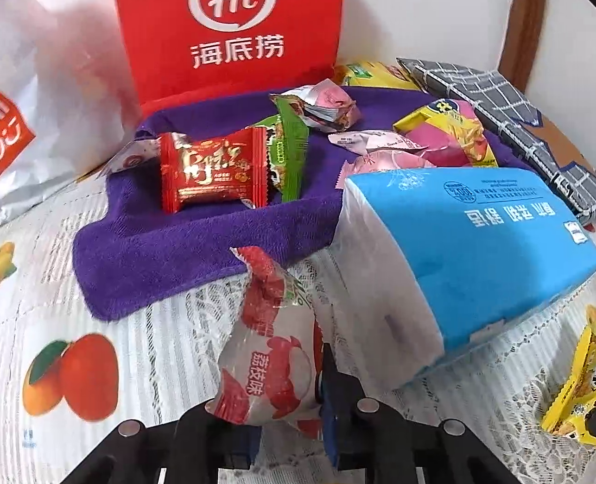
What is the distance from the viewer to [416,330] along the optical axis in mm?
84

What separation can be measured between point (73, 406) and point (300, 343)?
0.129 metres

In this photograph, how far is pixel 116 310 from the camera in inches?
5.10

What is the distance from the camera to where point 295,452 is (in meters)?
0.092

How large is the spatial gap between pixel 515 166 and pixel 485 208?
0.169 m

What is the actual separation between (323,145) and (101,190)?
211 millimetres

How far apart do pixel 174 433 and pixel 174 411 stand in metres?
0.048

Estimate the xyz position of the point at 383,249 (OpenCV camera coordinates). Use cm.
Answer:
(3.1, 0.2, 10.2)

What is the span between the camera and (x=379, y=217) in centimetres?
10.4

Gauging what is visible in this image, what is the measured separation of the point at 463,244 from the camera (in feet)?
0.302

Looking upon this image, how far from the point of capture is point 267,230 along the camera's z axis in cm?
13.6

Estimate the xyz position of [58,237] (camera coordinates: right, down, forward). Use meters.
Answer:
(-0.203, -0.012, 0.180)

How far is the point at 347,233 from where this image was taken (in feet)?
0.441

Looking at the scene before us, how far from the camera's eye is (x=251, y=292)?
7.7cm

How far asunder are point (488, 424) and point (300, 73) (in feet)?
1.122

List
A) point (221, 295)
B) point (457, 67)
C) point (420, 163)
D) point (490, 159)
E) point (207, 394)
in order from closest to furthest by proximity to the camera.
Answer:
point (207, 394), point (221, 295), point (420, 163), point (490, 159), point (457, 67)

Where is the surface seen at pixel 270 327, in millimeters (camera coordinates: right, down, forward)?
(-7, 23, 74)

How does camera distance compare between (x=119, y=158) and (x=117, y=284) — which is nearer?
(x=117, y=284)

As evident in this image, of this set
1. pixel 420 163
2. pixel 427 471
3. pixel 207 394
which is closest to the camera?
pixel 427 471

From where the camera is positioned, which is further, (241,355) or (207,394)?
(207,394)

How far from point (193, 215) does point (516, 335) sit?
21.5cm

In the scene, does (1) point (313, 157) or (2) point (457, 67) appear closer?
(1) point (313, 157)

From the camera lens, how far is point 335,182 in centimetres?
20.6
